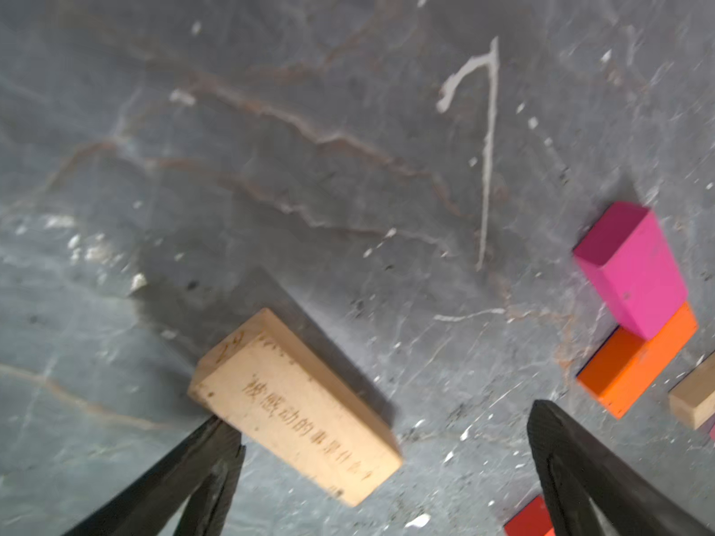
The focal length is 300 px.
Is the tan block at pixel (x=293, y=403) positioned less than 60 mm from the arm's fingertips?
Yes.
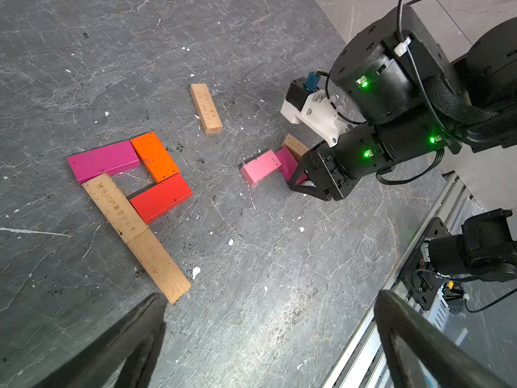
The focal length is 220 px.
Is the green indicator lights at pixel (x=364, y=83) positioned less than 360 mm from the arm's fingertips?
Yes.
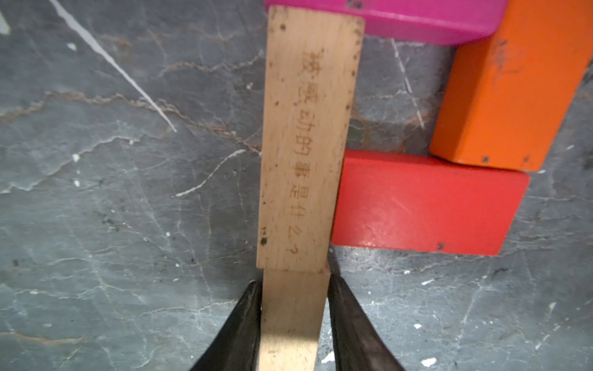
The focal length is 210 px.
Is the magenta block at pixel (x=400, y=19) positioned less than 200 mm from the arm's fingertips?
Yes.
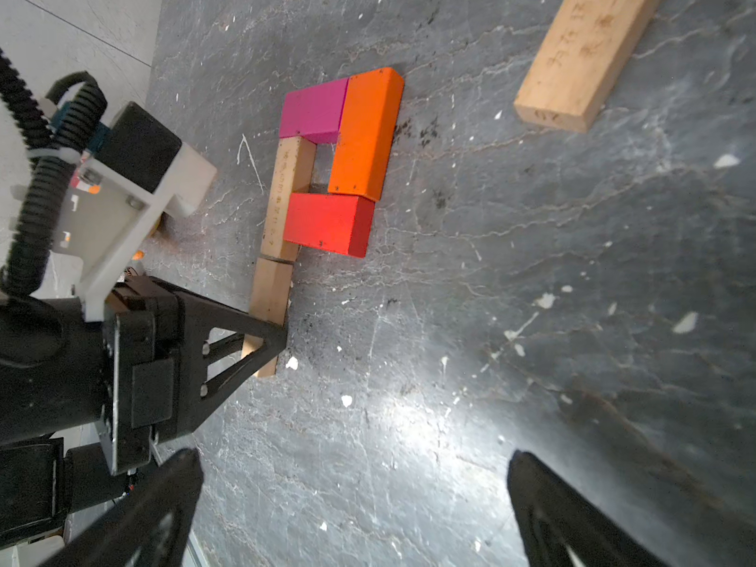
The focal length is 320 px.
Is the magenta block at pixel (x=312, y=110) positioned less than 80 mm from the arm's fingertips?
No.
